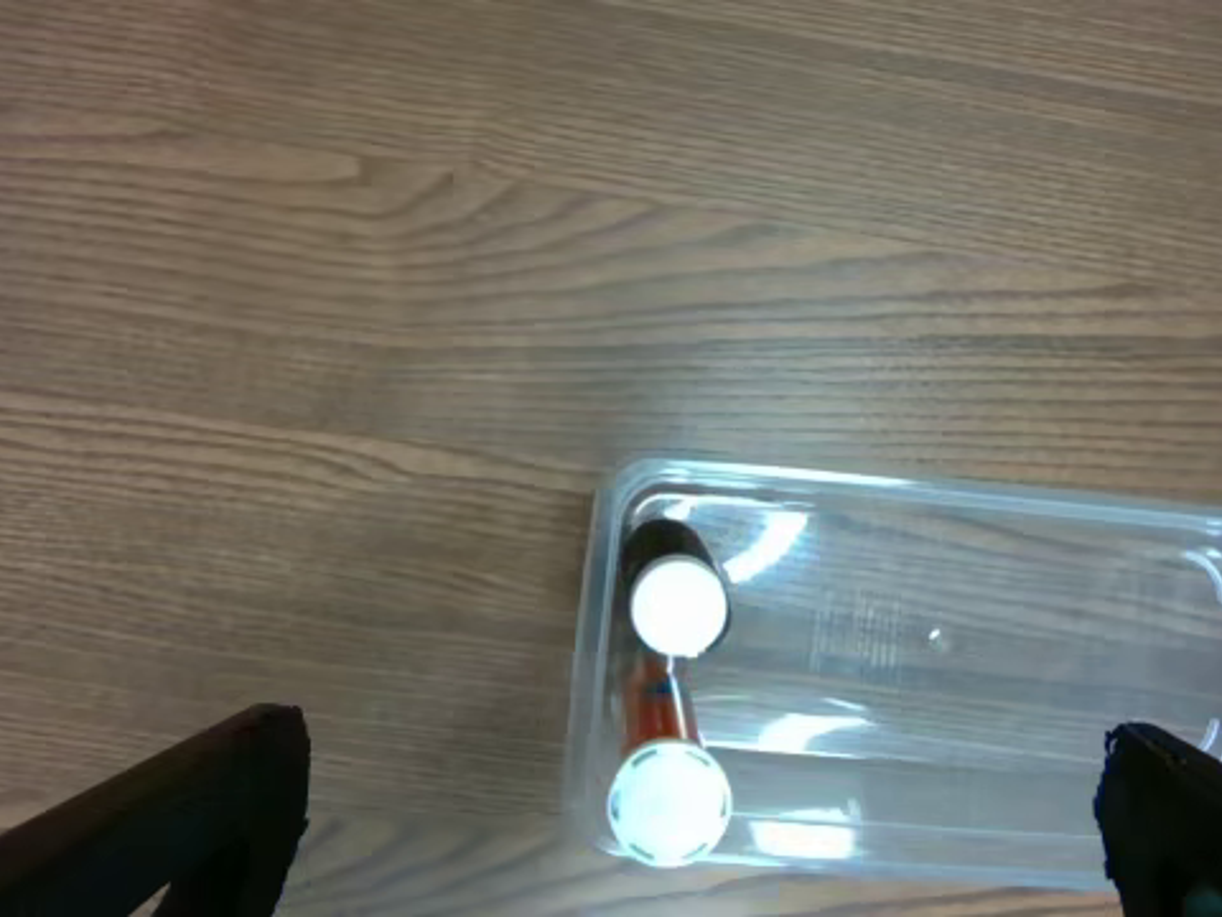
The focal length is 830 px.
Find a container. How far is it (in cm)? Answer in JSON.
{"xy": [978, 620], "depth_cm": 38.0}
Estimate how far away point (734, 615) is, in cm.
36.8
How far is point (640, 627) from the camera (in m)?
0.250
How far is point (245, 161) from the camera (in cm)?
35.6
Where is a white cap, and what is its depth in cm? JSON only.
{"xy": [673, 788], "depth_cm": 18.0}
